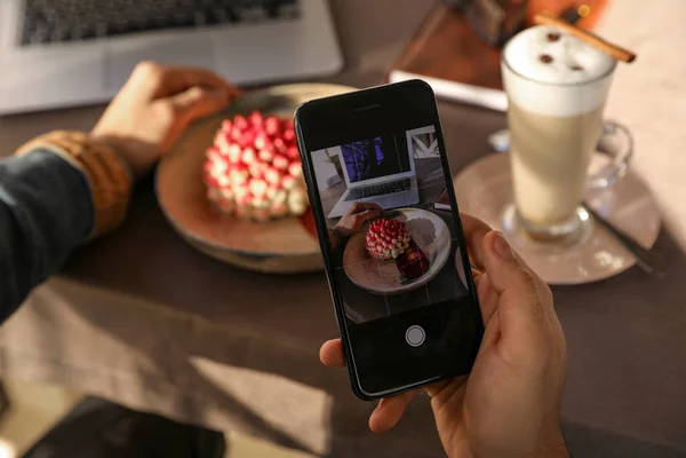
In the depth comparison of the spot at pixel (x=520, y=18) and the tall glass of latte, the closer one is the tall glass of latte.
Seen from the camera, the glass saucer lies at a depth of 27 inches.
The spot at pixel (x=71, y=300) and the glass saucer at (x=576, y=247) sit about 13 inches from each other.
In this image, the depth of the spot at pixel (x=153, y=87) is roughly 31 inches.
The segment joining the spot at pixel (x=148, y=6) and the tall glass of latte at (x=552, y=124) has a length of 16 inches.
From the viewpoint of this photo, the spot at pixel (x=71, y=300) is 28 inches away.
